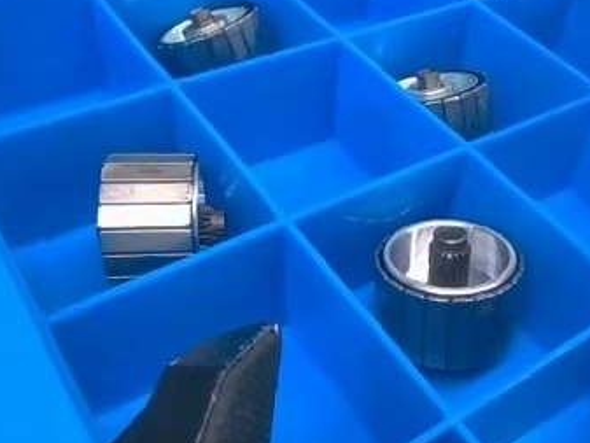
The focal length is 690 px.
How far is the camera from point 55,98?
0.717ft

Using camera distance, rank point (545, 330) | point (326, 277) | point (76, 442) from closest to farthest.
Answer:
point (76, 442) < point (326, 277) < point (545, 330)

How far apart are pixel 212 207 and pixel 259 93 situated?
41 millimetres

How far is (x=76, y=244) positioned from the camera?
18.6 centimetres

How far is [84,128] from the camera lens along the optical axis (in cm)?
17.5

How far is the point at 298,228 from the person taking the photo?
153 millimetres

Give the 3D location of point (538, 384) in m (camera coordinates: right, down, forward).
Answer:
(0.049, 0.033, 0.134)

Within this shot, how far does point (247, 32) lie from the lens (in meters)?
0.219

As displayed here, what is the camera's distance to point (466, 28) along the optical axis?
0.735 ft

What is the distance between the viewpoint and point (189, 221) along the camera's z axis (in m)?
0.158

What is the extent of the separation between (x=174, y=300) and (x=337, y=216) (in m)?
0.040

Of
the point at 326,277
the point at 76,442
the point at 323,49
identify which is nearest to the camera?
the point at 76,442

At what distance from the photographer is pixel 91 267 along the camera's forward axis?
0.181 m

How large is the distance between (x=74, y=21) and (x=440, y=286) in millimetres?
133

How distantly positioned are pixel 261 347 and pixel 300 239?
0.051 meters

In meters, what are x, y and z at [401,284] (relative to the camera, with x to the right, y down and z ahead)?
(0.024, 0.014, 0.153)

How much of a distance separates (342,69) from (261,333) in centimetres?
12.2

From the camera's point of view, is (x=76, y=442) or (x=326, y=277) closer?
(x=76, y=442)

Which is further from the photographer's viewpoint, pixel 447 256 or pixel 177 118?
pixel 177 118

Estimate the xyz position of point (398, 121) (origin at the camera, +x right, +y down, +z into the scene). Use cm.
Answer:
(2.9, -2.7, 19.1)

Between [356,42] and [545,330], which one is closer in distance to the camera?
[545,330]

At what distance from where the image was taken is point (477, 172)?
17.0cm

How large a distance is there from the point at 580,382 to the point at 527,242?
3.6 centimetres
